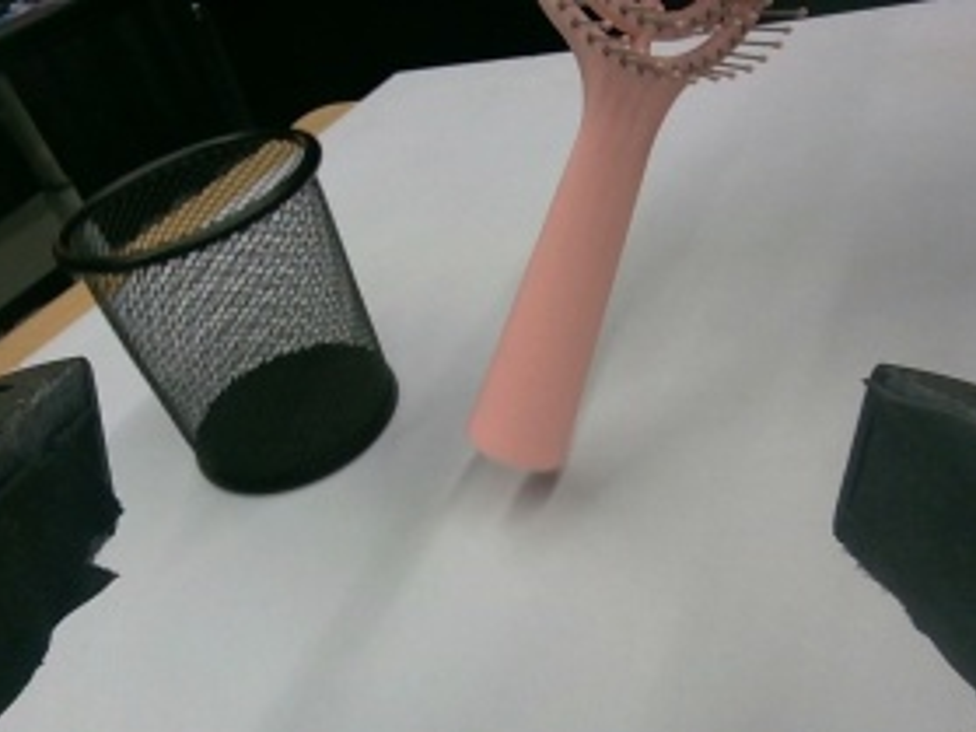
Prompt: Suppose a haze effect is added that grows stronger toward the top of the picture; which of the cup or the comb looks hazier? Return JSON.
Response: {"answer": "the cup"}

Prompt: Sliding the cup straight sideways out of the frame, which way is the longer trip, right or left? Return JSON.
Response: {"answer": "right"}

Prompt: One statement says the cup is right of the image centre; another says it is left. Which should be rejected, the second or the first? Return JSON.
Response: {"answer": "the first"}

